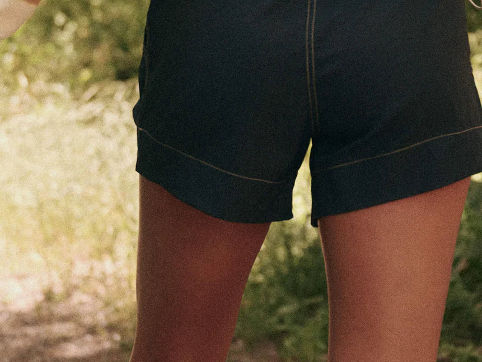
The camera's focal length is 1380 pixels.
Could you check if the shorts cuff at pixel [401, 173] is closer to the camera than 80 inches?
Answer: Yes
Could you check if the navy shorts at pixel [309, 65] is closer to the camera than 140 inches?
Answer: Yes
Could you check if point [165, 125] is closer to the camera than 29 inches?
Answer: No
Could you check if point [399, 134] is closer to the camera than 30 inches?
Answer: No
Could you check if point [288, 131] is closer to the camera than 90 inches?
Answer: Yes
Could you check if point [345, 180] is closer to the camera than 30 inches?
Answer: No
